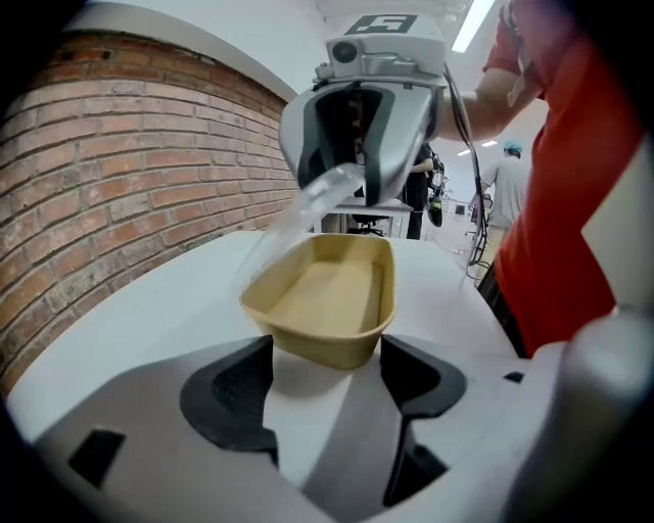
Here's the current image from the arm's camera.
Of the spot at (415, 322) and the spot at (202, 269), the one farther from the camera is the spot at (202, 269).
From the spot at (230, 205) to the spot at (403, 279) it is 666 mm.
Looking at the spot at (250, 191) and the spot at (450, 155), the camera sits closer to the spot at (250, 191).
